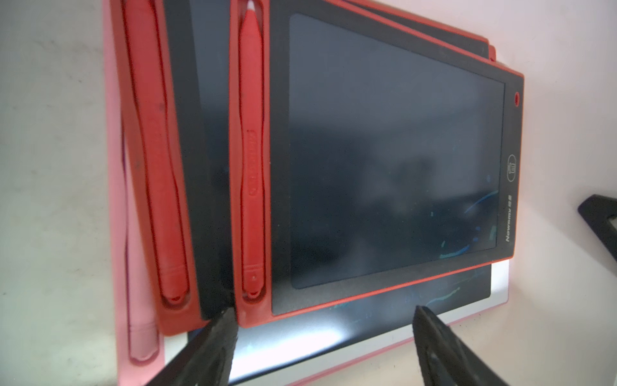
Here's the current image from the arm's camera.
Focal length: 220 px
What is the direct line distance between point (281, 18) and point (459, 248)? Measure in mm. Return JSON.

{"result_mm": 169}

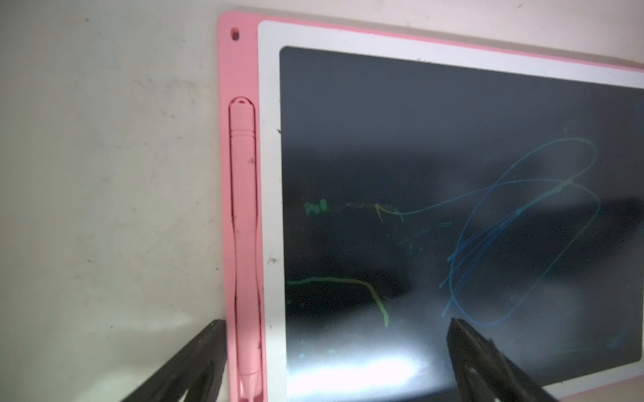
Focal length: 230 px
What is the direct line distance between point (569, 379) and point (228, 260)? Measure in mm. Return JSON.

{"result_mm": 214}

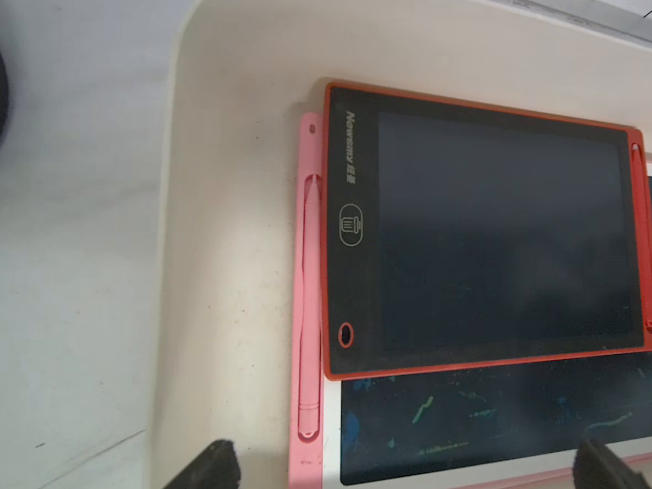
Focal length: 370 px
What is the direct line distance between point (411, 292) and point (588, 287)? Measure in mm. Return JSON.

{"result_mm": 118}

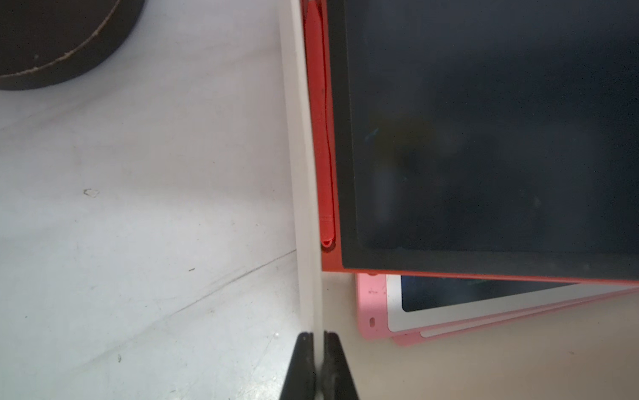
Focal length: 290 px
What is the direct line distance between point (77, 131) and point (370, 185)? Measure in mm. Return JSON.

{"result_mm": 139}

